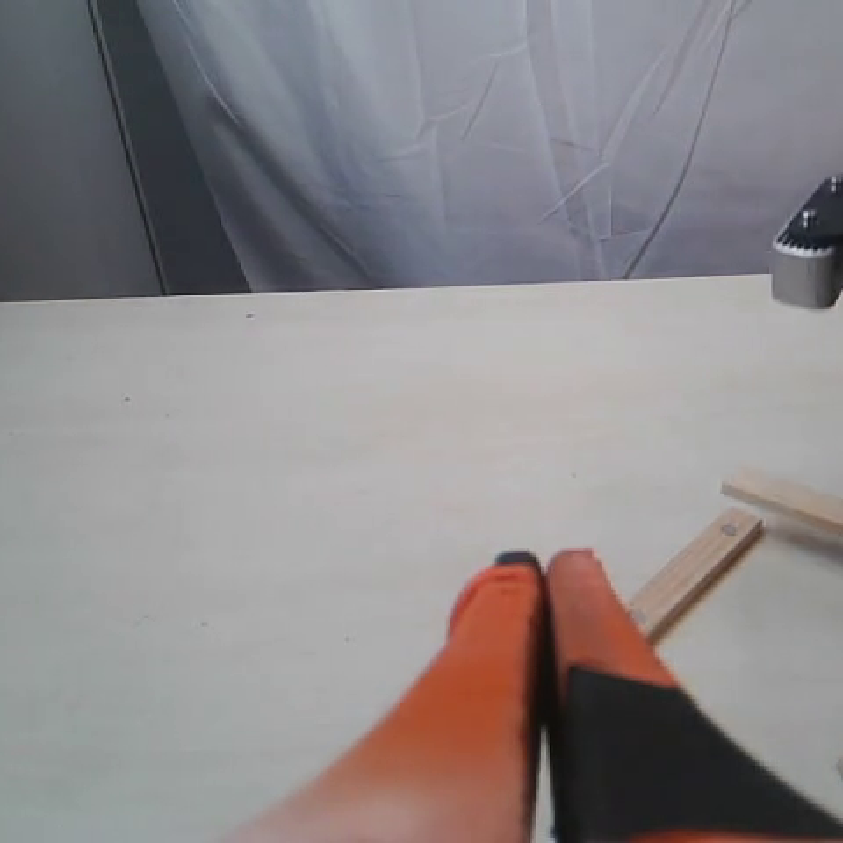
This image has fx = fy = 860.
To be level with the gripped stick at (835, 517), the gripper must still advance 27.5 cm.
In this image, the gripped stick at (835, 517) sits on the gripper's right.
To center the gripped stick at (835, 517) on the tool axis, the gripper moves 14.4 cm to the right and 13.9 cm down.
